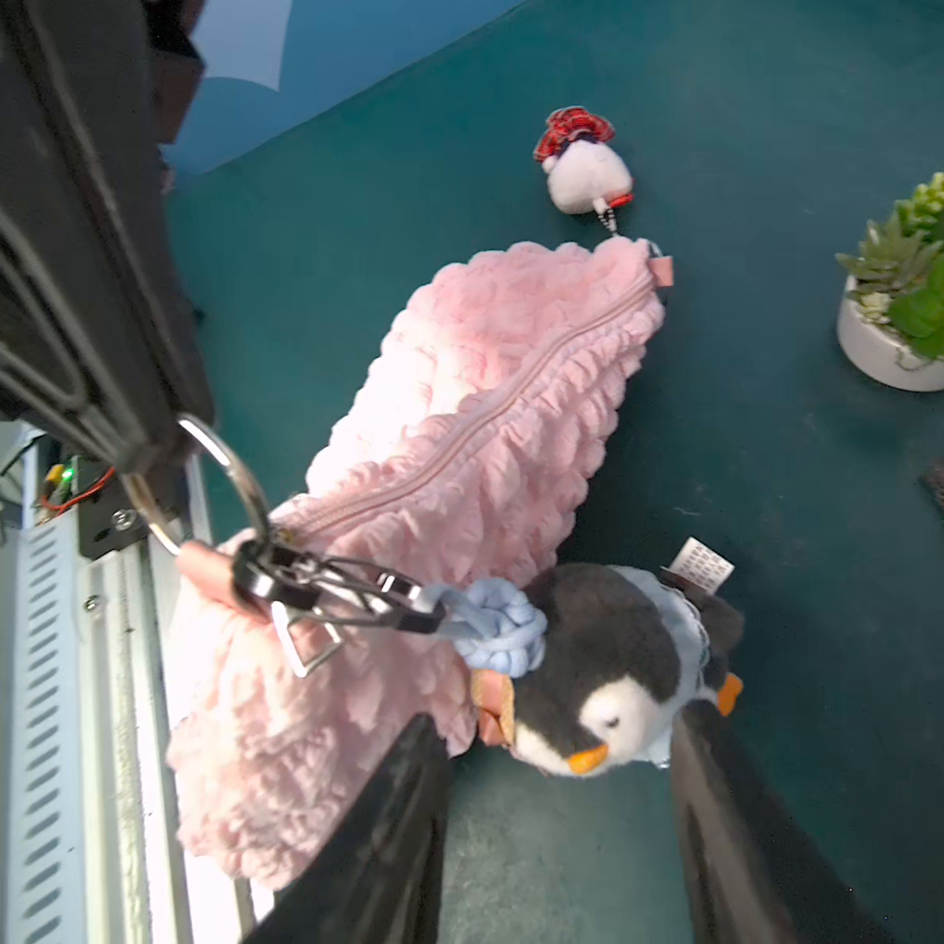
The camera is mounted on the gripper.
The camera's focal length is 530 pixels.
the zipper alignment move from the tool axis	Left by 2.3 cm, then up by 0.3 cm
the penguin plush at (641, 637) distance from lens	18.1 cm
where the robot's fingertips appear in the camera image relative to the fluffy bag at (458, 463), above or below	Below
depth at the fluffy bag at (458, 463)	21.1 cm
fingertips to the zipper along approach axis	16.0 cm
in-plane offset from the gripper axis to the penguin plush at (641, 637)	Right by 2.8 cm, then down by 4.6 cm
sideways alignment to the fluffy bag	Left by 4.0 cm
